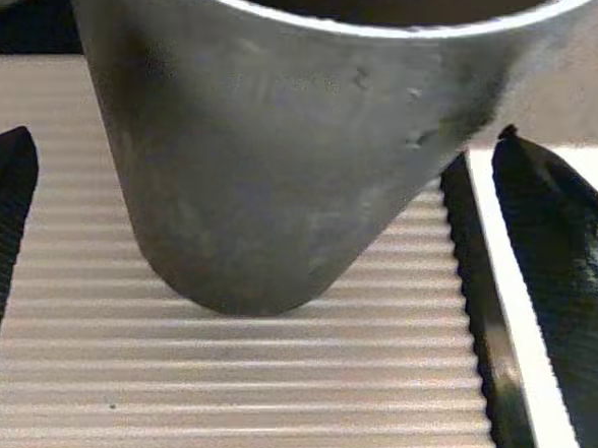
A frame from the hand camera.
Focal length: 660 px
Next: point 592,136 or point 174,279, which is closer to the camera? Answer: point 174,279
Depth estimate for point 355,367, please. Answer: 6.6 inches
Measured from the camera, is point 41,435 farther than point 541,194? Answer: yep
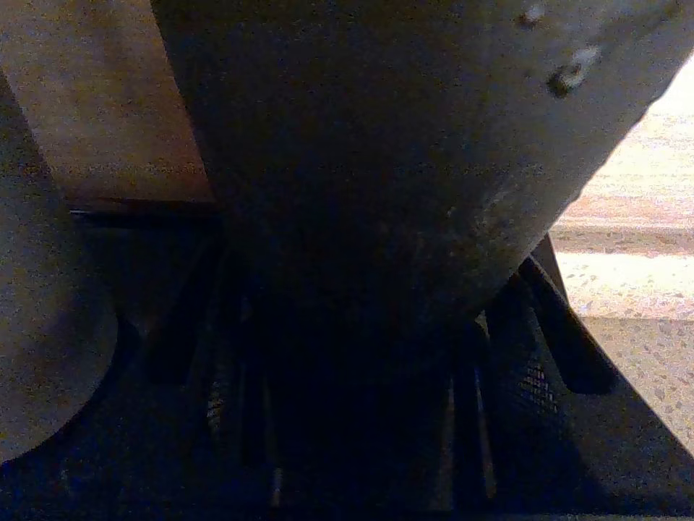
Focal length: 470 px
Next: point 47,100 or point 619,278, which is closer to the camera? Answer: point 47,100
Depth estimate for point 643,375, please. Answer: 7.7 inches
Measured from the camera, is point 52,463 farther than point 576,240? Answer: nope
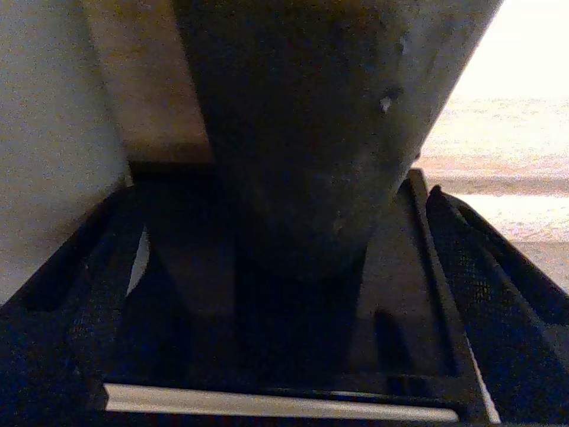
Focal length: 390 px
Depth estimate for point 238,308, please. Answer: 6.0 inches
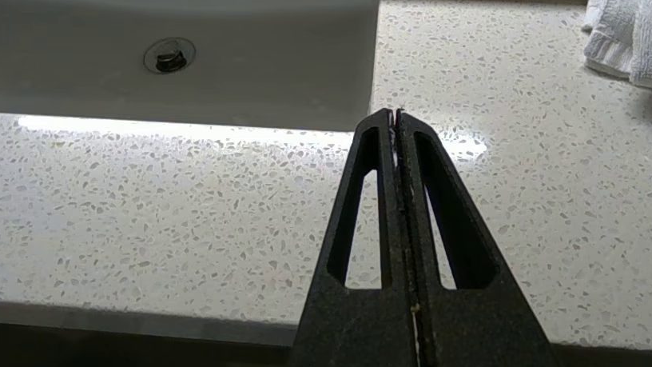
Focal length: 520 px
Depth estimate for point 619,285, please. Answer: 10.0 inches
